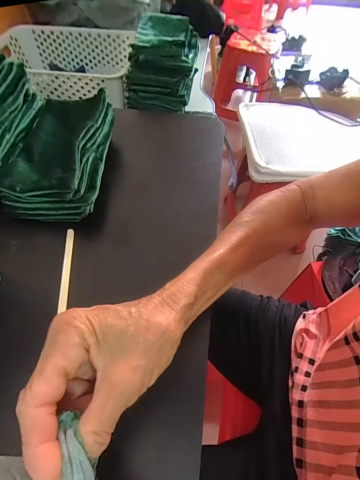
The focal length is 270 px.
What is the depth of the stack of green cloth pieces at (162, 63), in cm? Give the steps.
Edges: (162, 13), (162, 110)
True span ≈ 19.7 cm
Apparent span = 110 - 13 = 97 px
Depth = focal length · true span / apparent span = 270 · 19.7 / 97 = 54.8 cm
